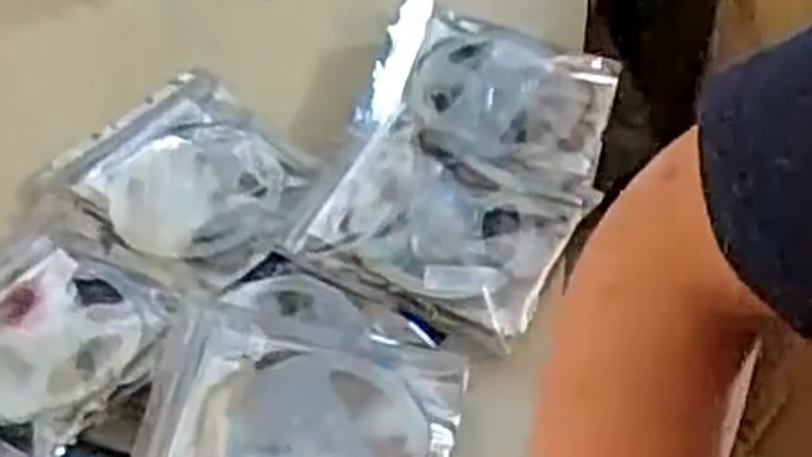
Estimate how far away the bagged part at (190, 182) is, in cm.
66.2
